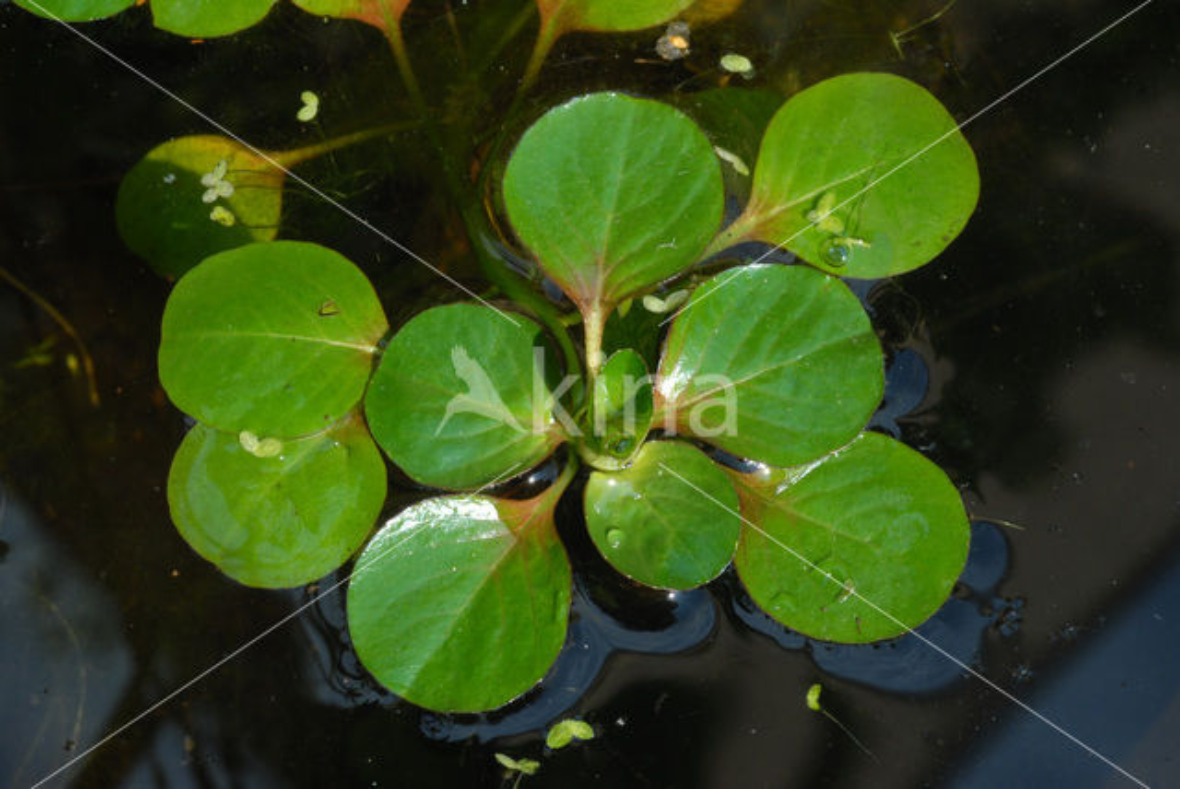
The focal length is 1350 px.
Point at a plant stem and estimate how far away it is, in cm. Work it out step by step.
Pixel: (515, 282)
Endpoints: (452, 185), (579, 369)
Apparent size = sqrt((579 - 452)^2 + (369 - 185)^2) = 224 px
Real size ≈ 2.5 cm
Distance from the camera = focal length * real size / apparent size = 1350 * 2.5 / 224 = 15.1 cm
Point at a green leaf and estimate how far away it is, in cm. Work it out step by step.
Pixel: (852, 542)
Endpoints: (736, 563), (967, 520)
Apparent size = sqrt((967 - 736)^2 + (563 - 520)^2) = 235 px
Real size ≈ 2.5 cm
Distance from the camera = focal length * real size / apparent size = 1350 * 2.5 / 235 = 14.4 cm
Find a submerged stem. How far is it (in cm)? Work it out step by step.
Pixel: (404, 63)
Endpoints: (389, 19), (423, 117)
Apparent size = sqrt((423 - 389)^2 + (117 - 19)^2) = 104 px
Real size ≈ 1.2 cm
Distance from the camera = focal length * real size / apparent size = 1350 * 1.2 / 104 = 15.6 cm
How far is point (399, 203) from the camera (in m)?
0.159
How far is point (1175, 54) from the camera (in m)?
0.161
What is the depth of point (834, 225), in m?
0.147
